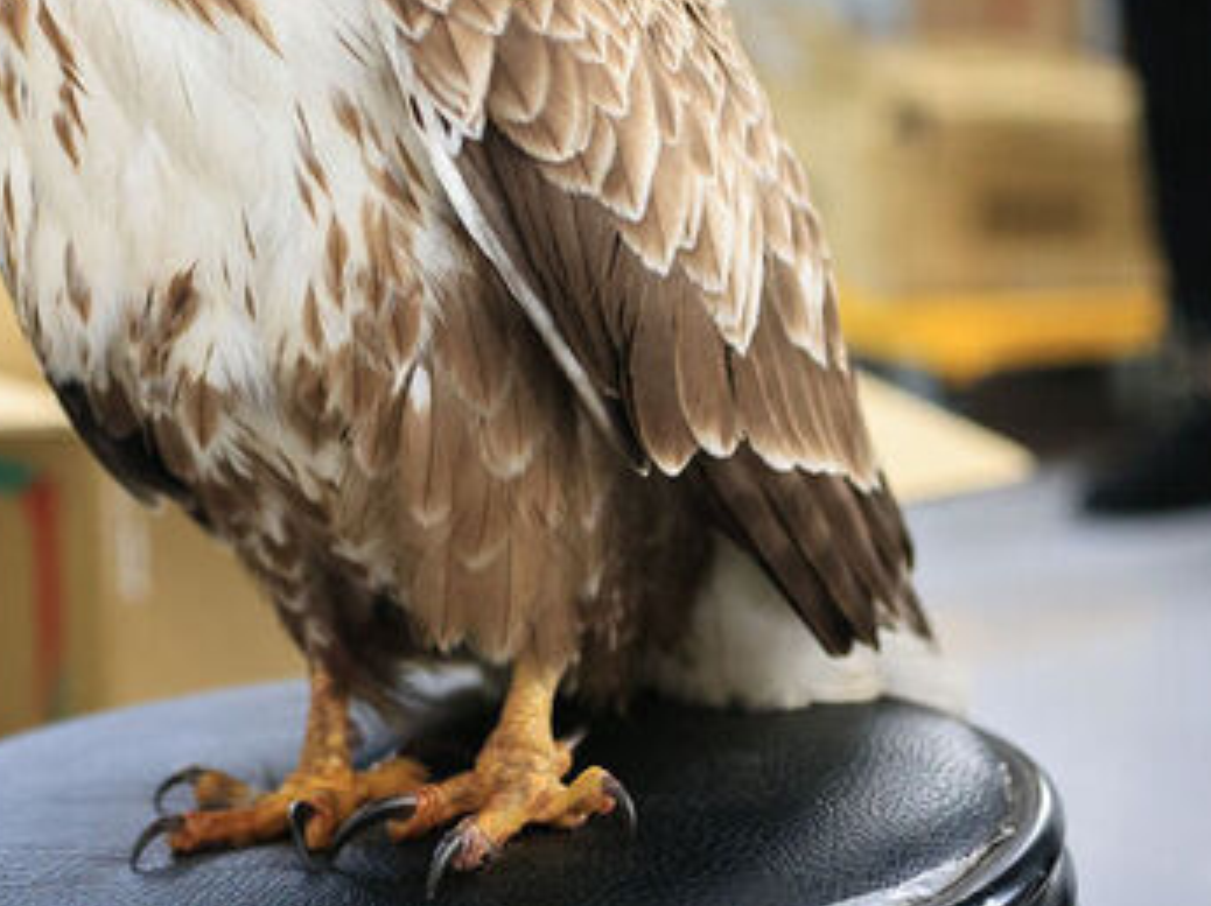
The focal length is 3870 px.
What's the camera's distance to the stacked cardboard box at (x=971, y=166)?
1. 15.9 meters
2. 7.5 meters
3. 1.6 meters
4. 3.5 meters

4. 3.5 meters

